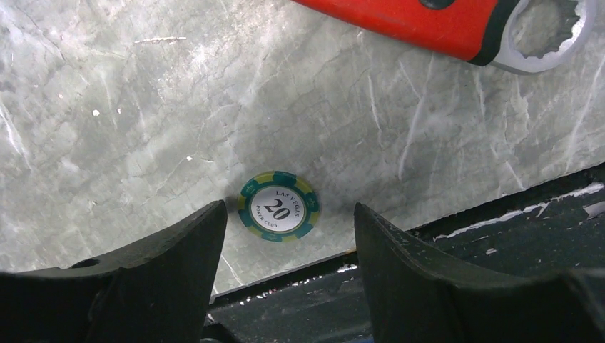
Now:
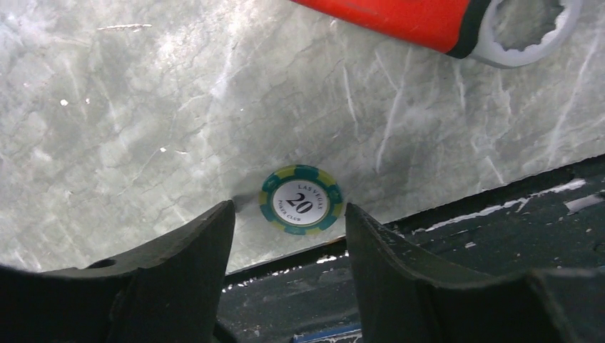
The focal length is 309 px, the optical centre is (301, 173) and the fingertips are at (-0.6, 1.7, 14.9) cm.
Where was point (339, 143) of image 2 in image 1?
[363, 150]
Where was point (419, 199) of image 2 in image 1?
[440, 205]
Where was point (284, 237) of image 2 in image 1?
[305, 246]
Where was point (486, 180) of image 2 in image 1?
[505, 185]
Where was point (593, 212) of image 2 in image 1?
out of view
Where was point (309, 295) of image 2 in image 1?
[329, 306]
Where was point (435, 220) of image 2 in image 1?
[456, 226]
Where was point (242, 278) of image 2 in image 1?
[261, 289]
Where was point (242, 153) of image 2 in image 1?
[267, 160]
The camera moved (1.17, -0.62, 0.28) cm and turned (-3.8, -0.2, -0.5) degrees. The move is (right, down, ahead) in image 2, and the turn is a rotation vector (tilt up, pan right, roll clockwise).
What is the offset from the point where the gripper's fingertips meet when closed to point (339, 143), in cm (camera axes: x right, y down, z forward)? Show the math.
Match in image 1: (363, 150)
Lens distortion: small
Without the rotation = (363, 150) rotated by (3.8, 0.2, 0.5) degrees = (365, 130)
Disparity in x = 365 - 339 = 26 px
Pixels from centre = 365 - 301 = 64 px
Depth = (focal length · move right - pixels from centre · move ahead) / disparity = (309 · 1.17 - 64 · 0.28) / 26 = (361.53 - 17.92) / 26 = 343.61 / 26 = 13.2 cm
Right of the camera = (x - centre x) · depth / focal length = (339 - 301) · 13.2 / 309 = 1.6 cm
Down from the camera = (y - centre y) · depth / focal length = (143 - 173) · 13.2 / 309 = -1.3 cm
Offset = (right, down, depth) - fingertips = (1.6, -1.3, 13.2) - (-0.6, 1.7, 14.9) = (2.2, -3.0, -1.7) cm
Between the fingers? no
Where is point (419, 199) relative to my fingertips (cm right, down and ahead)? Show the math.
Match in image 1: (440, 205)
Lens distortion: small
Without the rotation = (440, 205) rotated by (3.8, 0.2, 0.5) degrees = (440, 186)
Disparity in x = 440 - 419 = 21 px
Pixels from centre = 440 - 301 = 139 px
Depth = (focal length · move right - pixels from centre · move ahead) / disparity = (309 · 1.17 - 139 · 0.28) / 21 = (361.53 - 38.92) / 21 = 322.61 / 21 = 15.4 cm
Right of the camera = (x - centre x) · depth / focal length = (419 - 301) · 15.4 / 309 = 5.9 cm
Down from the camera = (y - centre y) · depth / focal length = (199 - 173) · 15.4 / 309 = 1.3 cm
Offset = (right, down, depth) - fingertips = (5.9, 1.3, 15.4) - (-0.6, 1.7, 14.9) = (6.5, -0.4, 0.5) cm
Between the fingers? no
